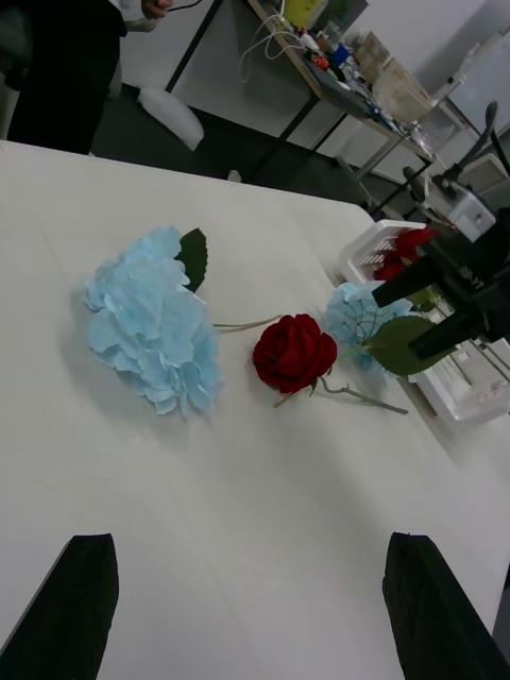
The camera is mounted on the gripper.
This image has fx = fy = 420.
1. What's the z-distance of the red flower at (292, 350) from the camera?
443 millimeters.
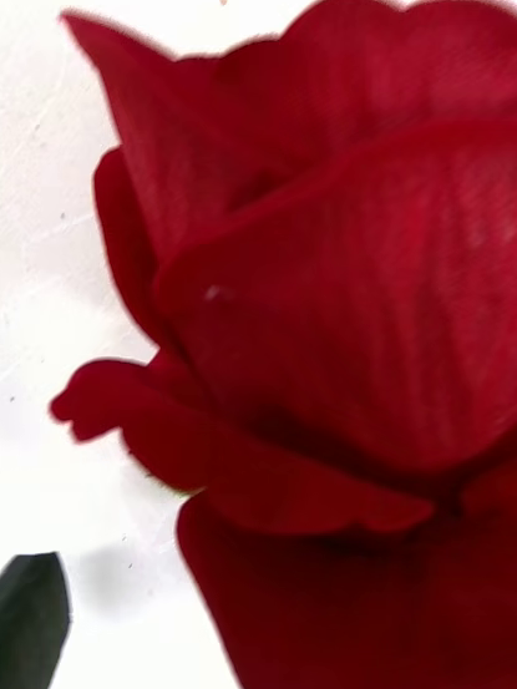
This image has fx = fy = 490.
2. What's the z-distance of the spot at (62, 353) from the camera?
109 millimeters.
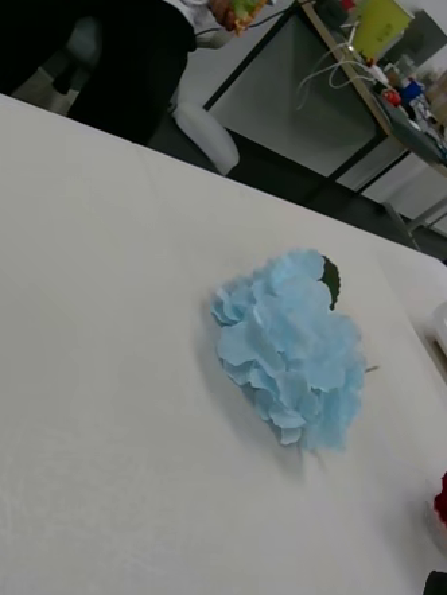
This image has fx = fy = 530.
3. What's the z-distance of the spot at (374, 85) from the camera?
2124 millimeters.
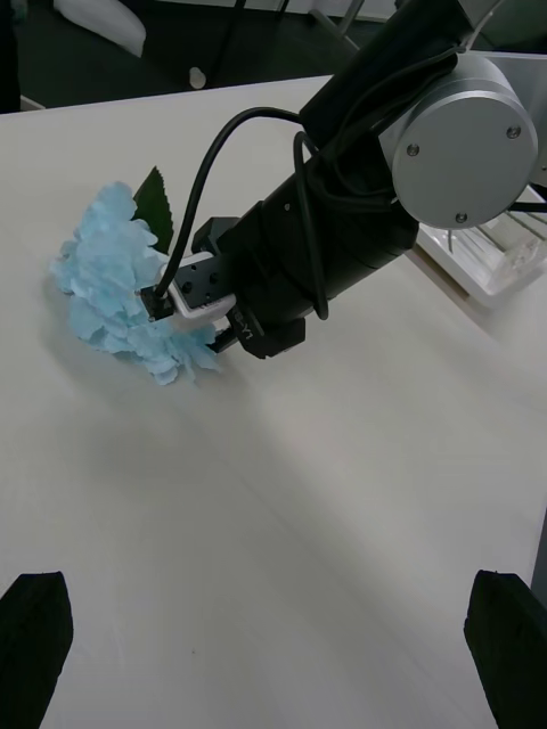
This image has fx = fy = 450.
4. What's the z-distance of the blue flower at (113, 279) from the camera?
334 millimeters.
